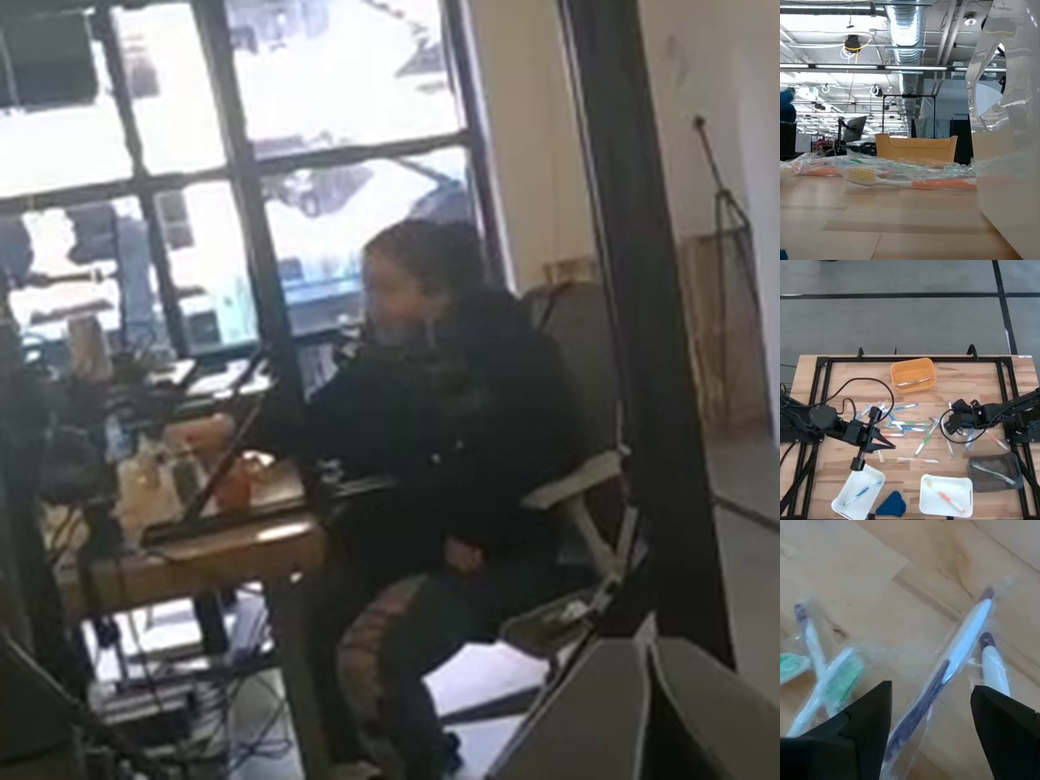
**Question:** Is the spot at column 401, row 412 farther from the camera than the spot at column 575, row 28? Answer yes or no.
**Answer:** Yes

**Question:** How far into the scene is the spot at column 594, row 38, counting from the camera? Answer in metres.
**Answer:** 0.58m

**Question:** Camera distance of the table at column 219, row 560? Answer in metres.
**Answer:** 1.83m

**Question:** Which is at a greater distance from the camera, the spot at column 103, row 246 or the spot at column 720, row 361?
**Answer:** The spot at column 720, row 361

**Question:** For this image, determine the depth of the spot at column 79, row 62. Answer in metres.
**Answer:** 4.20m

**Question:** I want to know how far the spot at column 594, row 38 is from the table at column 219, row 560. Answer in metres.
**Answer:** 1.38m

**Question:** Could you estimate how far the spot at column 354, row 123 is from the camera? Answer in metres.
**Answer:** 4.59m

